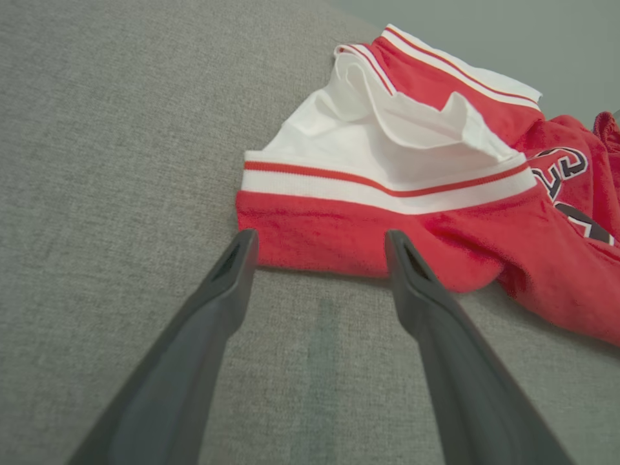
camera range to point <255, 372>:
4.6 inches
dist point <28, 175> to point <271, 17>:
7.6 inches
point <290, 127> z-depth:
5.9 inches
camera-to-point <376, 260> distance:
5.1 inches
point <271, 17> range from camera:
8.8 inches
